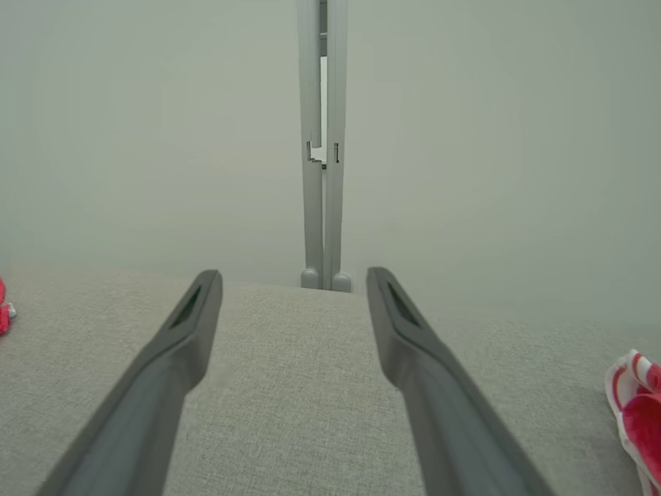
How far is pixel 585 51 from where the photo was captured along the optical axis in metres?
0.559

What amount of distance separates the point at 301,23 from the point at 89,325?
0.565m

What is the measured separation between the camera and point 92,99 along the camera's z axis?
704mm

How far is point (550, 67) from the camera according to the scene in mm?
574

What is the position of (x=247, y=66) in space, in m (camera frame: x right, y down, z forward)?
(-0.150, -0.330, 0.641)

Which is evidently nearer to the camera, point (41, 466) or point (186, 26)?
point (41, 466)

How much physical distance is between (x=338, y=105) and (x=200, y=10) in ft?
0.986

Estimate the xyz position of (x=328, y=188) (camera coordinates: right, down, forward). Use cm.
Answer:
(-0.4, -11.3, 69.8)

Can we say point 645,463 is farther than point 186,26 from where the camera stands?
No

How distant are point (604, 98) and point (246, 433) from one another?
66.9 centimetres

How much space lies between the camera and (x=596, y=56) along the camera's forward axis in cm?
56.0

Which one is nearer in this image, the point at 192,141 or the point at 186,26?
the point at 186,26

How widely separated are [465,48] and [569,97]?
171mm

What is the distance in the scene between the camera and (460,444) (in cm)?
6.3

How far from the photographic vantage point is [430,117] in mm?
623

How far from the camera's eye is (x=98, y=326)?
350mm

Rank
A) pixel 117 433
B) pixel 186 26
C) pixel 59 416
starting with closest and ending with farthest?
pixel 117 433 < pixel 59 416 < pixel 186 26

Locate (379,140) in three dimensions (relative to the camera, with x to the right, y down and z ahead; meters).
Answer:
(0.084, -0.187, 0.649)

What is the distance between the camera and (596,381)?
1.033 ft

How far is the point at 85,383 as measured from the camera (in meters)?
0.275

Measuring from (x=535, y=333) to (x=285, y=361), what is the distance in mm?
249

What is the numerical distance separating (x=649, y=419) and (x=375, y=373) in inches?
6.60

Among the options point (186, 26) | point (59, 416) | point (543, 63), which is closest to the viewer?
point (59, 416)
